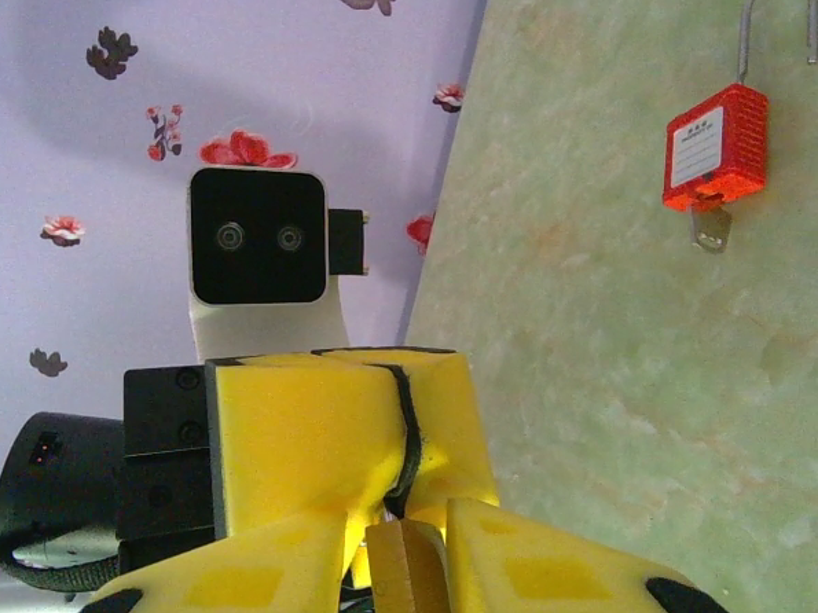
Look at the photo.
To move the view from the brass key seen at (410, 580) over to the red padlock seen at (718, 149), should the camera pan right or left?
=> right
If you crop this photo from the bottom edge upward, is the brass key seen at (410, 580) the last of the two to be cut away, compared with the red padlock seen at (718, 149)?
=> no
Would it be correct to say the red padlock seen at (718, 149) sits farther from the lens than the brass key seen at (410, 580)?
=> yes
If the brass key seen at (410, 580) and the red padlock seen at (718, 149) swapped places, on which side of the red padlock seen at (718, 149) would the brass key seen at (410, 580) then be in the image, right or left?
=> right
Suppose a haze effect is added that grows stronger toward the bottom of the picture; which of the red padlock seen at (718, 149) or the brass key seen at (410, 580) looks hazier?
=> the brass key
